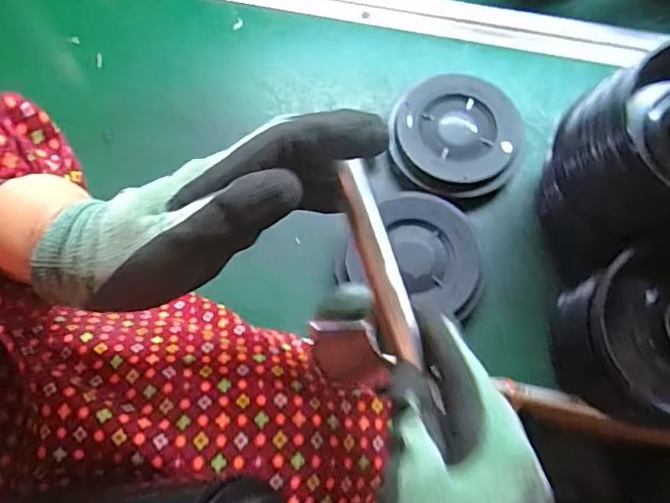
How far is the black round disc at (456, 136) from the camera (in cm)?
50.9
